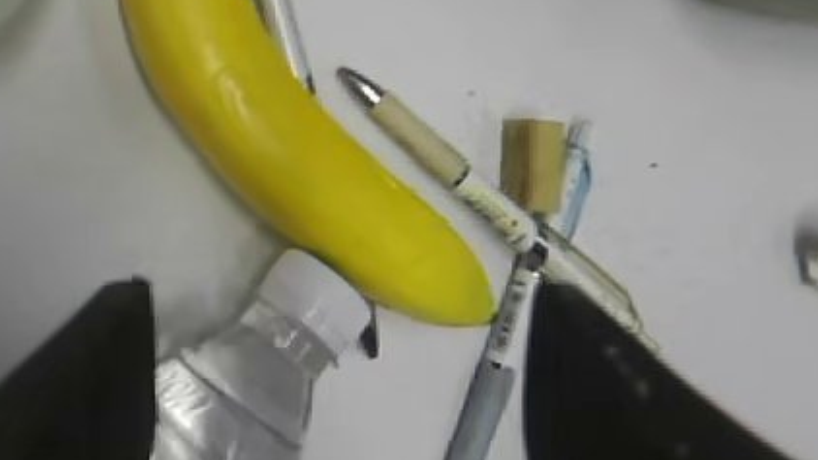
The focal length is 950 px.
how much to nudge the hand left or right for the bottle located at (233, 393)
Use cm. 2.6 cm left.
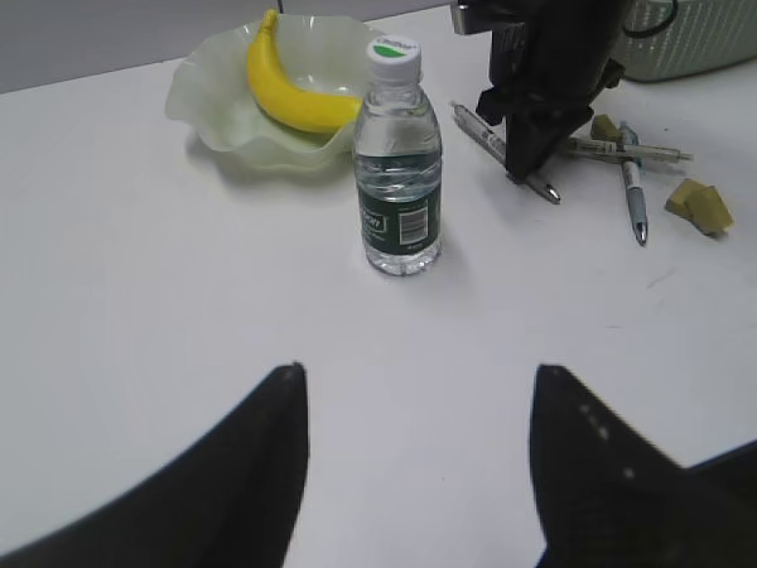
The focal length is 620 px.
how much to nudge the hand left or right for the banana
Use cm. 8.5 cm left.
